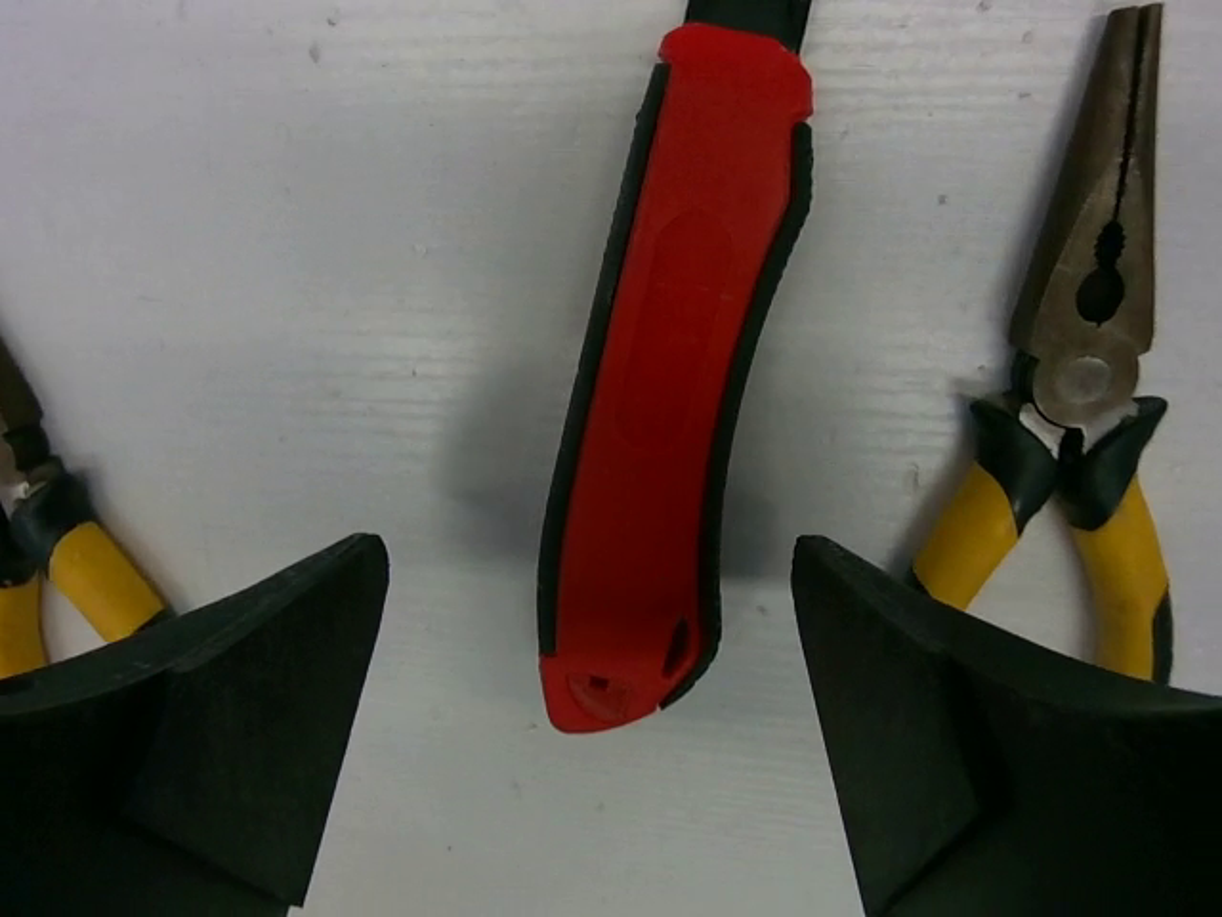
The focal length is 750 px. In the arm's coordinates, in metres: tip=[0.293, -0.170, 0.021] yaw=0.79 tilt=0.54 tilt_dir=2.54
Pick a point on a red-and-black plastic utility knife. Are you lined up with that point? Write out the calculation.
Red-and-black plastic utility knife: at (669, 384)
Going straight down, the gripper lands at: (586, 551)
Offset right in the image ≈ 0.016 m
Offset up in the image ≈ 0.035 m
Image right, in the arm's axes = (cos(yaw), sin(yaw)) = (cos(0.79), sin(0.79)) = (0.704, 0.710)
Image up, in the arm's axes = (-sin(yaw), cos(yaw)) = (-0.710, 0.704)
Move = offset right * image right + offset up * image up = 0.016 * (0.704, 0.710) + 0.035 * (-0.710, 0.704) = (-0.014, 0.036) m
New position = tip + move = (0.293, -0.170) + (-0.014, 0.036) = (0.279, -0.134) m
Distance to move = sqrt((-0.014)^2 + 0.036^2) = 0.039 m
Lined up (within 0.02 m)? 0.039 >= 0.02, so no
